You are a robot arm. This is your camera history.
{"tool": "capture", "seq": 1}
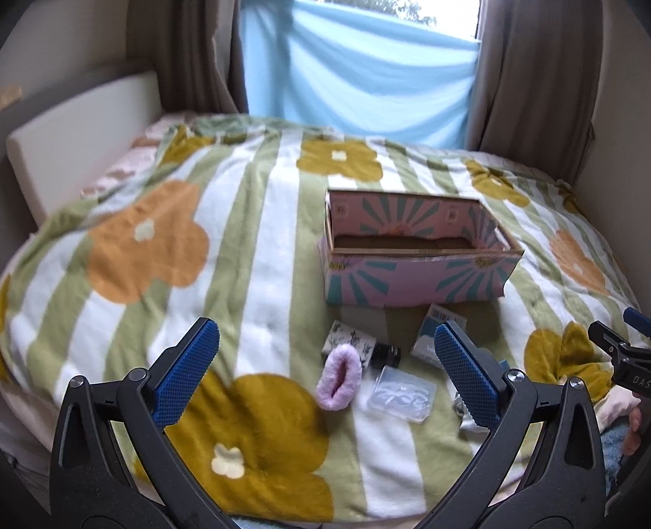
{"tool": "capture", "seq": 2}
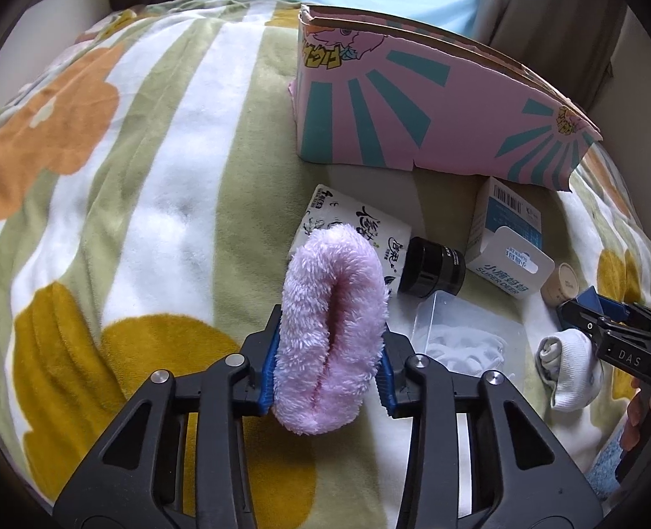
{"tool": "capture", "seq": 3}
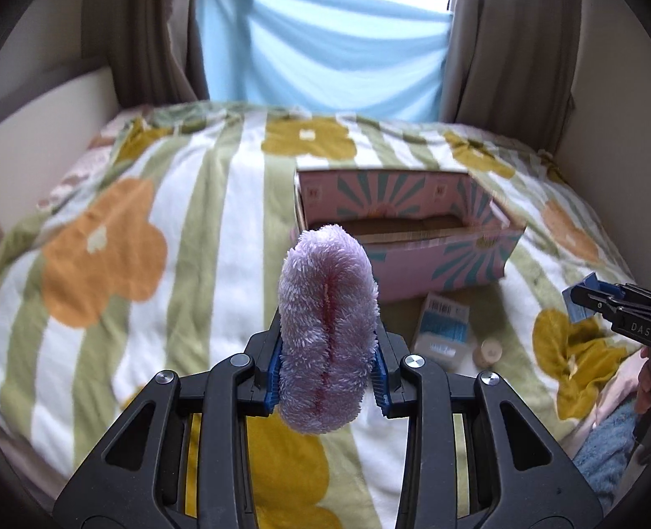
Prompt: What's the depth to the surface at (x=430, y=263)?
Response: 29.0 cm or so.

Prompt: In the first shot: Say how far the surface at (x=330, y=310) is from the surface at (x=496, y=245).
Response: 32.1 cm or so.

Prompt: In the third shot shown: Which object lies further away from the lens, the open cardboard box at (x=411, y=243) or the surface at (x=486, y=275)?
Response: the surface at (x=486, y=275)

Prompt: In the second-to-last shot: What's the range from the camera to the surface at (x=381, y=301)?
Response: It's 8.7 cm away.

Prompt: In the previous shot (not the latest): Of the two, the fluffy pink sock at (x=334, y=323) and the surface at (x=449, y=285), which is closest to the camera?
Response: Should be the fluffy pink sock at (x=334, y=323).

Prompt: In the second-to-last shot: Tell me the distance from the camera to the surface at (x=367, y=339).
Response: That's 8.3 cm.

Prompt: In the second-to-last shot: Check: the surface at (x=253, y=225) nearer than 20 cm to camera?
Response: yep

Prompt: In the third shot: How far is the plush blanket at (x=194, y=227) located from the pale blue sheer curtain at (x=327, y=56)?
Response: Around 95.0 cm, point to point.

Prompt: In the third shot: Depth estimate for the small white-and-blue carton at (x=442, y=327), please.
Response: I'd estimate 29.5 cm.

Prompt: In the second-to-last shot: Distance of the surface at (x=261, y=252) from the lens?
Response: Around 14.2 cm.

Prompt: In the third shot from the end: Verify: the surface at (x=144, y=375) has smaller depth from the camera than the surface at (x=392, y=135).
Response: yep

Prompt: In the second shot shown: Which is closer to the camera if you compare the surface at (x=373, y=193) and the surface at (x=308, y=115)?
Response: The surface at (x=308, y=115) is nearer.

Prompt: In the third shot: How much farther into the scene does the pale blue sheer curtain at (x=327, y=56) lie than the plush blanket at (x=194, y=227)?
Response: I'd say 45.0 cm.

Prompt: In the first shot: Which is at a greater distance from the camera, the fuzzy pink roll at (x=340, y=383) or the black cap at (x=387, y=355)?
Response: It would be the black cap.

